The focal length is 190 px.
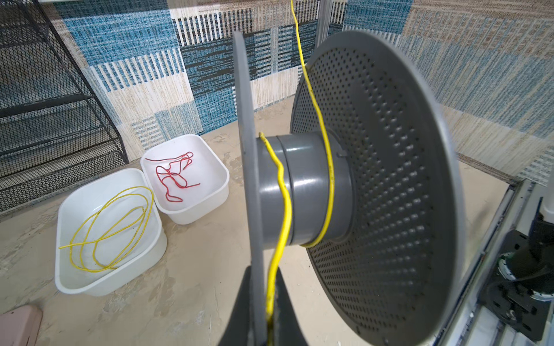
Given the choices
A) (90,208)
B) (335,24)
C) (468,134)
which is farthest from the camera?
(335,24)

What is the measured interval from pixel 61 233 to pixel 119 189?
139mm

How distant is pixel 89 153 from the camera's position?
1.692 feet

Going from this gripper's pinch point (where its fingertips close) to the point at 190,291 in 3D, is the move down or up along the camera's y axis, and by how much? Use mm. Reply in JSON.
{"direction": "down", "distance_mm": 159}

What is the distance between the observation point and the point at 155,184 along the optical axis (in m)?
0.46

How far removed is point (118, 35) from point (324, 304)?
2.267ft

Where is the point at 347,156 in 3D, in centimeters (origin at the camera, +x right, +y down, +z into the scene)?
(4.6, -0.6, 10.9)

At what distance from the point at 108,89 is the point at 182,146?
21.8 cm

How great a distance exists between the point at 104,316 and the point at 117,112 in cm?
45.0

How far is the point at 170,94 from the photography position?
592 millimetres

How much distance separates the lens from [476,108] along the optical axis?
527 mm

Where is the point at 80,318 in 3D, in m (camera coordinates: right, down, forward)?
(-0.310, 0.238, 0.325)

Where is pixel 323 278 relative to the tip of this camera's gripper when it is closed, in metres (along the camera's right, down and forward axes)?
(0.043, 0.026, 0.048)

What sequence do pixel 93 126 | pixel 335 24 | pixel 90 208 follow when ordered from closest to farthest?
pixel 90 208
pixel 93 126
pixel 335 24

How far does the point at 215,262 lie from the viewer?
15.08 inches

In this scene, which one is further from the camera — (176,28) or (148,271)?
(176,28)

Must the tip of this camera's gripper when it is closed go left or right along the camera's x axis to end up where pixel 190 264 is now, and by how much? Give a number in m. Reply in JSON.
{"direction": "left", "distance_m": 0.147}

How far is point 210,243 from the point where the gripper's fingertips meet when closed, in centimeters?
35.0

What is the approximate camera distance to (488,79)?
0.49 meters

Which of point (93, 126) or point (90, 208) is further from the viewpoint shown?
point (93, 126)

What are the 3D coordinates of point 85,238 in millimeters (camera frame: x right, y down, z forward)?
(-357, 132, 385)

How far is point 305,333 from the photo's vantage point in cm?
30.4

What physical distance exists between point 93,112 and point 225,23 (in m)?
0.43

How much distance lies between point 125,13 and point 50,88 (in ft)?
0.76

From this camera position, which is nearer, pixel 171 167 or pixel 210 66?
pixel 171 167

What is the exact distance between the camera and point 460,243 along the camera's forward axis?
0.202 ft

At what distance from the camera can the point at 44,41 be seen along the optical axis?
379 mm
